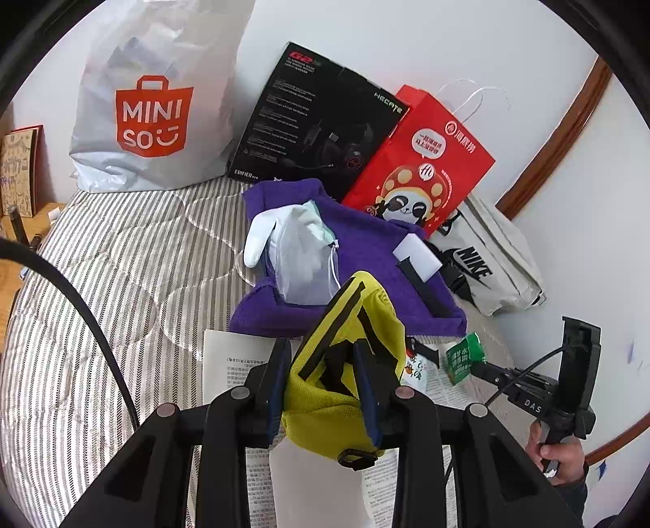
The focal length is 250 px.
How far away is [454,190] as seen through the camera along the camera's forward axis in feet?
1.422

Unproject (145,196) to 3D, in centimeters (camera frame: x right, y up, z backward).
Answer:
(-23.2, 11.3, -25.4)

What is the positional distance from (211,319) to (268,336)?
57 millimetres

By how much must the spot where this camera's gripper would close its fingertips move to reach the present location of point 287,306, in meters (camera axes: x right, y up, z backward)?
(-0.031, 0.013, -0.092)

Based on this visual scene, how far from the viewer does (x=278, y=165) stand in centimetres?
35.8

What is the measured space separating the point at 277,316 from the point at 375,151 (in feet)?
1.035

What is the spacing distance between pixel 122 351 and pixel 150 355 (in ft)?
0.086

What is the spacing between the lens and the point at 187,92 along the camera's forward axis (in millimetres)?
163

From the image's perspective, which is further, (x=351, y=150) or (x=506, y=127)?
(x=506, y=127)

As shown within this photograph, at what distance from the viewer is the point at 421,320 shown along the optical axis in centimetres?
31.2

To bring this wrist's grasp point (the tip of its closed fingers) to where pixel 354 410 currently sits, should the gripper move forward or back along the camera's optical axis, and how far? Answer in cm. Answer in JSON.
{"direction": "back", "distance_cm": 3.9}

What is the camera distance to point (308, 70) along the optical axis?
0.242 metres

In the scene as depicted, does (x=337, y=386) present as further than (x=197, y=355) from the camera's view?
No

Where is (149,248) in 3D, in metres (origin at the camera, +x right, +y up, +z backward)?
(-0.185, 0.036, -0.221)

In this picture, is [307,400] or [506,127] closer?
[307,400]

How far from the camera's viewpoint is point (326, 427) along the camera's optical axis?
0.310ft

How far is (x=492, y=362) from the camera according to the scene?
421mm

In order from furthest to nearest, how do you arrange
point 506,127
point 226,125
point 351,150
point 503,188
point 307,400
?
point 503,188 → point 506,127 → point 351,150 → point 226,125 → point 307,400

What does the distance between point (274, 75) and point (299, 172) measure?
168 mm

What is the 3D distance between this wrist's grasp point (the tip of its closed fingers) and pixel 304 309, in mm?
99

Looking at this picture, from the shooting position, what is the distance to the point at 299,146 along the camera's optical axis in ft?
1.111

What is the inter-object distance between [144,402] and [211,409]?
0.452 feet

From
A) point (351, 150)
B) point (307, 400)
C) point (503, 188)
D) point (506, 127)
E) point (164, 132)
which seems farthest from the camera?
point (503, 188)

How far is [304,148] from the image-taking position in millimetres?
344

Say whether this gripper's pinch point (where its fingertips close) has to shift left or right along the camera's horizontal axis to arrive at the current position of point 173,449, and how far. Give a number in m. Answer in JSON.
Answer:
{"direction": "left", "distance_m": 0.042}

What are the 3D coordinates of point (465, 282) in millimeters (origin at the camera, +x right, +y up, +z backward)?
(319, -1, -488)

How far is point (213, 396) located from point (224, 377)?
2.0cm
